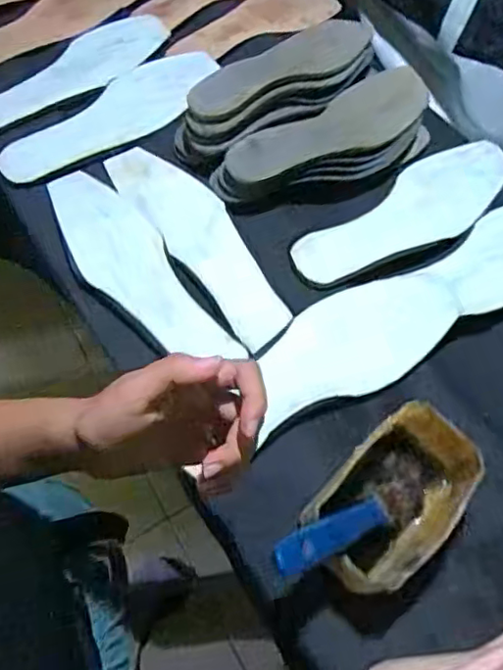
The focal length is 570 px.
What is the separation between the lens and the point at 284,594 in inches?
18.52

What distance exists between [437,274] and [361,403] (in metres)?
0.15

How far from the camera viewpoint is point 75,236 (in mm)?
548

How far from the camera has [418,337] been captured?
1.751 ft

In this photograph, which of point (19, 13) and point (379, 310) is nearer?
point (379, 310)

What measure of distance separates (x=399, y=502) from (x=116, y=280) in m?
0.30

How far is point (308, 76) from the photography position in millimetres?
591

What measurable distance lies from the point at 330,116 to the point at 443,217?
0.16 metres

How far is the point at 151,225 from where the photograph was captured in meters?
0.54

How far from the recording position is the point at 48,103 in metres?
0.62

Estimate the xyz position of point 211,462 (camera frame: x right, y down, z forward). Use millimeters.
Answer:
(-22, 65, 317)

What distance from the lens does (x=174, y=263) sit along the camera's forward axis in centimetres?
54.8

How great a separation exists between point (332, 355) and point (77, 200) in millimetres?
294

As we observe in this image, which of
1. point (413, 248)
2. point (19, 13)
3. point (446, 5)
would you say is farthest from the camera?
point (446, 5)

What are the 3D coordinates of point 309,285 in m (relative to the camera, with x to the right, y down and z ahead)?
(0.055, -0.051, 0.567)

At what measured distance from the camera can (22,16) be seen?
650mm

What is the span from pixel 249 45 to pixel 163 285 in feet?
1.17

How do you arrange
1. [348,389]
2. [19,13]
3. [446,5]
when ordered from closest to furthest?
1. [348,389]
2. [19,13]
3. [446,5]

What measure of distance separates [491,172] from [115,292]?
419 mm

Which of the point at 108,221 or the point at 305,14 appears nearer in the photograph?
the point at 108,221

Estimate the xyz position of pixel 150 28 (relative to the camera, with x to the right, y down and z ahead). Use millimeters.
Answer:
(-130, -396, 678)

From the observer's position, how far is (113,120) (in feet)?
1.99

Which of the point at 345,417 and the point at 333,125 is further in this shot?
the point at 333,125
